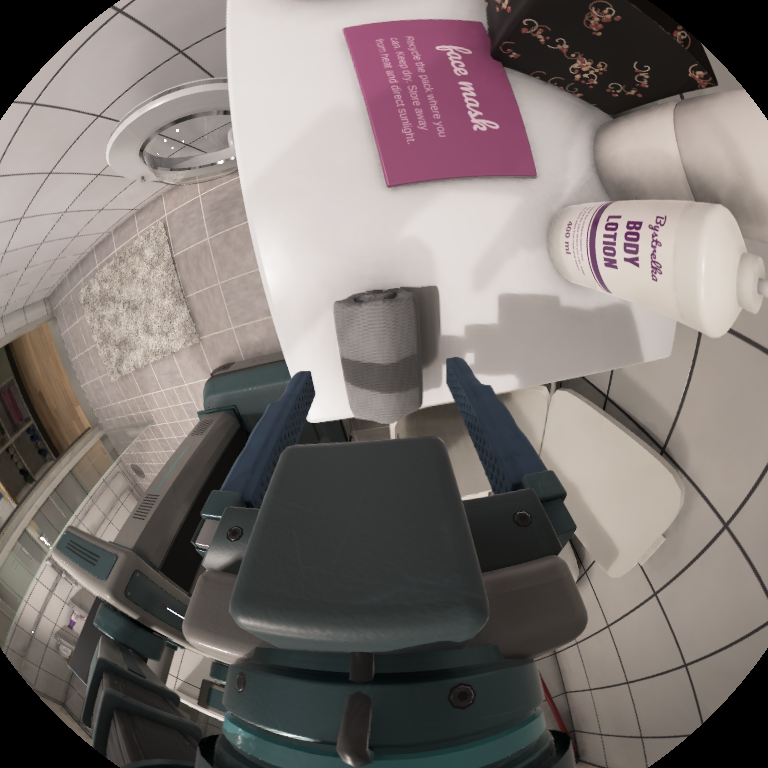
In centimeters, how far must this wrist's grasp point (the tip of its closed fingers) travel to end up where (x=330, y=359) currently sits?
7.7

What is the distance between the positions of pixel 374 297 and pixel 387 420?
8.4 centimetres

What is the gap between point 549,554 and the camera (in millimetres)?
44

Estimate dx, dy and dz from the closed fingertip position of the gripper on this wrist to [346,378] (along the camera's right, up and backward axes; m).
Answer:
(-0.023, -0.001, -0.023)

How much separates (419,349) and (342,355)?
52mm

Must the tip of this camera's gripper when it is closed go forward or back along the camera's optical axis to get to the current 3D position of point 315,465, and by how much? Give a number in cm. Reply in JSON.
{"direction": "back", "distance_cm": 12.3}

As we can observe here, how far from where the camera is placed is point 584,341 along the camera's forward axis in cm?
22.5

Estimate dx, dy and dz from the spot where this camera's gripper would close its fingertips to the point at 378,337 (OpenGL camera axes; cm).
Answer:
(0.0, 2.3, 0.2)

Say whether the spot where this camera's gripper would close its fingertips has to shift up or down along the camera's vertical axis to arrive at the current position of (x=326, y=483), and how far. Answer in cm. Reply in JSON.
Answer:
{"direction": "down", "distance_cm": 2.0}

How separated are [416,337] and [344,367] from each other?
5.2 centimetres

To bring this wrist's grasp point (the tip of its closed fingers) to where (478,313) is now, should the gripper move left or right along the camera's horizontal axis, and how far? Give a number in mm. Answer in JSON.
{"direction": "right", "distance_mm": 80}

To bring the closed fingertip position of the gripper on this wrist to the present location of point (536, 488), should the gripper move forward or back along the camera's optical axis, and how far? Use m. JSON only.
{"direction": "back", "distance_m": 0.099}

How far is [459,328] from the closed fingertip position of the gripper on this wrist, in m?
0.092

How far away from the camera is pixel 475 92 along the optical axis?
0.121 meters

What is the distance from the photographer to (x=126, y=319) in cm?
98.8

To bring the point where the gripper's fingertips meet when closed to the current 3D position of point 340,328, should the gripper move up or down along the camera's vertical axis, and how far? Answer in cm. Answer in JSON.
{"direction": "up", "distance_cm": 3.0}

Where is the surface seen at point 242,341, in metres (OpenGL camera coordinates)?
(-0.609, 0.183, -1.095)

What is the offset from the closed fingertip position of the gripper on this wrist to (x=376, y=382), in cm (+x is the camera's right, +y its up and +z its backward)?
(-0.2, -0.4, -1.2)

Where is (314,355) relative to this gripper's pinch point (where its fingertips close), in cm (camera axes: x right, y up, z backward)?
(-5.5, 1.9, -6.1)

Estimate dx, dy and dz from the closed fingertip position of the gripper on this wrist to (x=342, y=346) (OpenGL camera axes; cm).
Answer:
(-2.4, 2.0, -1.1)
